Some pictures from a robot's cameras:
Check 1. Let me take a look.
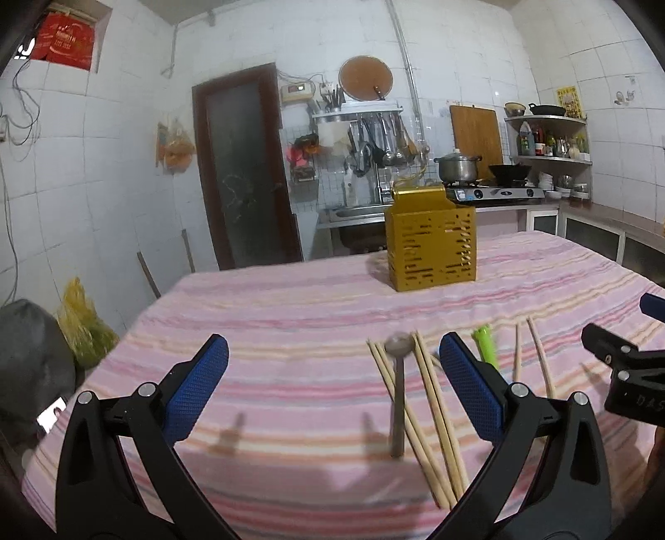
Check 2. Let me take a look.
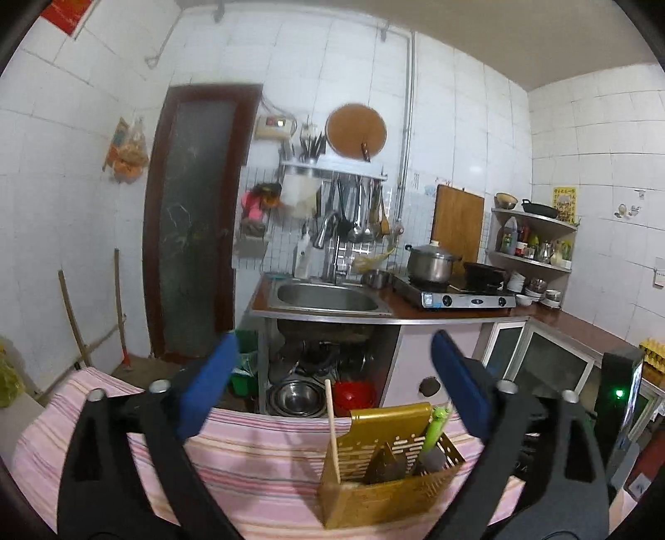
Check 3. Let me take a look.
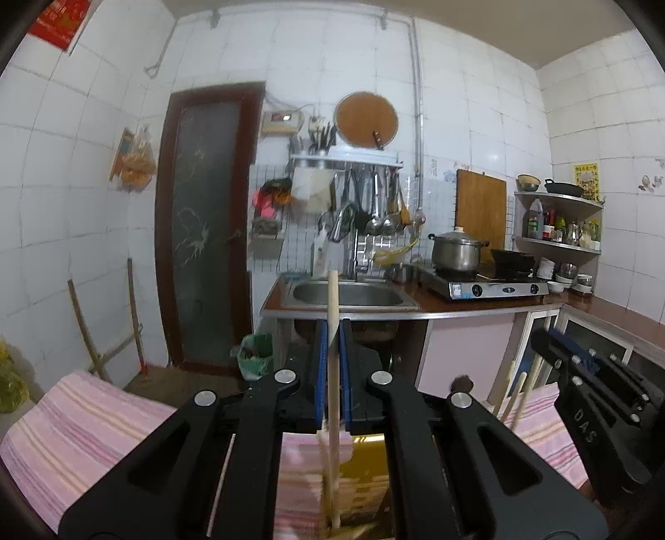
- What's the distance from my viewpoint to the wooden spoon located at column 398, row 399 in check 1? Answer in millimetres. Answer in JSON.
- {"value_mm": 203}
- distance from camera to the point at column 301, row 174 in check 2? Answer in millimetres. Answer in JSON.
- {"value_mm": 1308}
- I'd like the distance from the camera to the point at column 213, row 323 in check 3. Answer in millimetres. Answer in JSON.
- {"value_mm": 1454}
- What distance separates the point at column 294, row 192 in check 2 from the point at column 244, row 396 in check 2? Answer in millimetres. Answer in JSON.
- {"value_mm": 1176}
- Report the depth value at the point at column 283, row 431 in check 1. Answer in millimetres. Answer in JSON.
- {"value_mm": 188}
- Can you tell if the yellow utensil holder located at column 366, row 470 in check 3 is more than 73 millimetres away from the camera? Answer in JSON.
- {"value": true}
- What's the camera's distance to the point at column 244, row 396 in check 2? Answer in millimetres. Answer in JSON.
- {"value_mm": 1292}
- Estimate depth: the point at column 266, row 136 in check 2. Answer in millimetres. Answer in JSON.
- {"value_mm": 1283}
